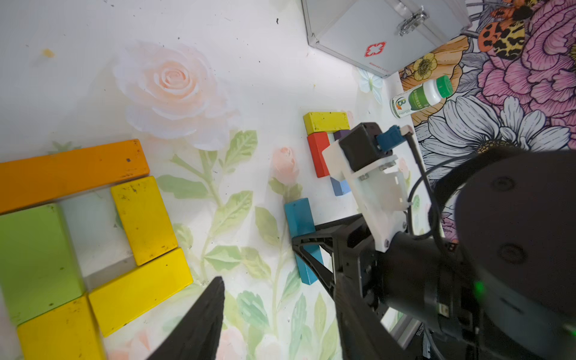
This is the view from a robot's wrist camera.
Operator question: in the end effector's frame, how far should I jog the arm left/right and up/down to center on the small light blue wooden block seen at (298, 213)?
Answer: Right: 2.1 centimetres / down: 6.0 centimetres.
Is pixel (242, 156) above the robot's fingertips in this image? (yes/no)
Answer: Yes.
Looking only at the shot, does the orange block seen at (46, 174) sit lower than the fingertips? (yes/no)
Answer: No.
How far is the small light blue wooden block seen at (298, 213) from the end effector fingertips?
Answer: 14.9 centimetres.
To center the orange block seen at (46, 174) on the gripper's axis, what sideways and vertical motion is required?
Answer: Left: 15.7 centimetres / up: 2.7 centimetres.
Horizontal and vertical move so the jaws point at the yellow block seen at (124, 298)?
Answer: Left: 11.2 centimetres / down: 5.0 centimetres.
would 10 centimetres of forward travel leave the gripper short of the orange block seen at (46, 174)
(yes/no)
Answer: No.
